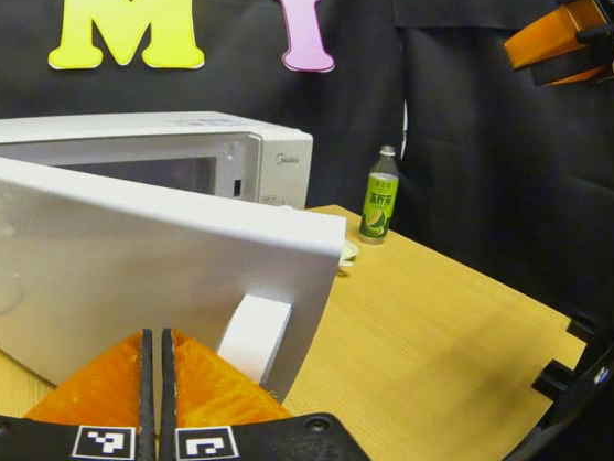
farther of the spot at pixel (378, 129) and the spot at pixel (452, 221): The spot at pixel (452, 221).
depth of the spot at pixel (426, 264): 25.8 inches.
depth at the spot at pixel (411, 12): 35.4 inches.
